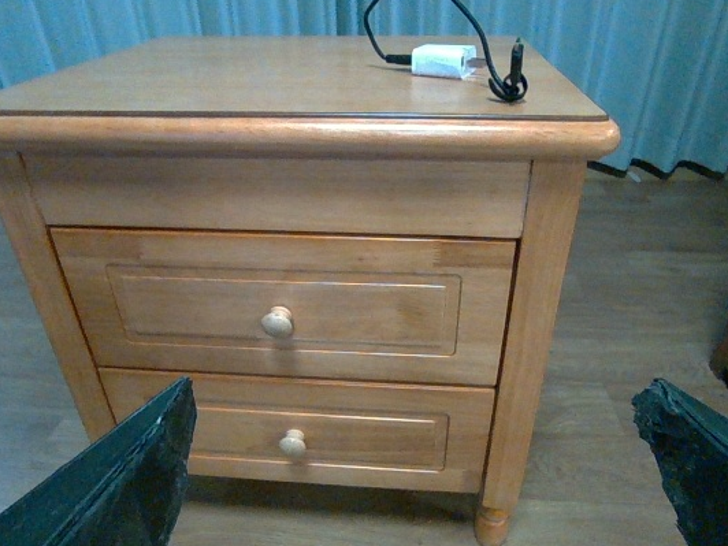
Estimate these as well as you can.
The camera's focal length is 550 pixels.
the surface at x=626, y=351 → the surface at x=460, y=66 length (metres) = 0.66
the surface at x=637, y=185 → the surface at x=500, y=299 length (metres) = 1.26
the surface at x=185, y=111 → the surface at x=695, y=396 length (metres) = 0.83
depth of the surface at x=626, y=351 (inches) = 36
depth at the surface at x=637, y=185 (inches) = 58
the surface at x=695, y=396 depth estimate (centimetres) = 82
